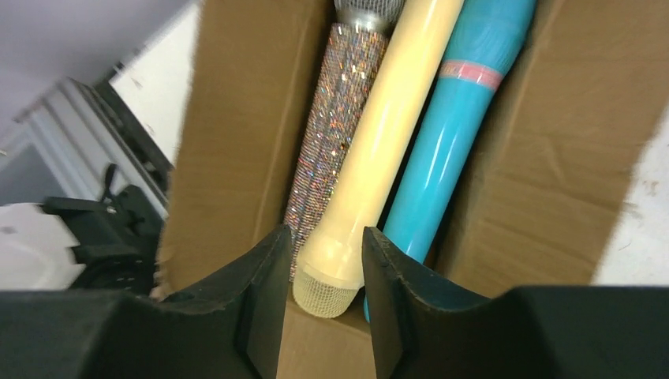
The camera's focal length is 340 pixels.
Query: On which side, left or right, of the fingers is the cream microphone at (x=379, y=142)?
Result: right
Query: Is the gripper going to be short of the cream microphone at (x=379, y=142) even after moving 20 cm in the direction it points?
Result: no
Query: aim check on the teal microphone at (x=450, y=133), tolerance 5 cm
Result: no
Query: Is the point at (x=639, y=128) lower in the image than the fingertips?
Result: no
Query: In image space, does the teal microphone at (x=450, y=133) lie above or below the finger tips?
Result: above
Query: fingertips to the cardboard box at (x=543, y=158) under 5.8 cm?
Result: no
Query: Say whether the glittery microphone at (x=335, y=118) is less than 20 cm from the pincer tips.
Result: yes
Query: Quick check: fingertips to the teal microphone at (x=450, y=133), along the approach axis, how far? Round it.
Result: 7 cm
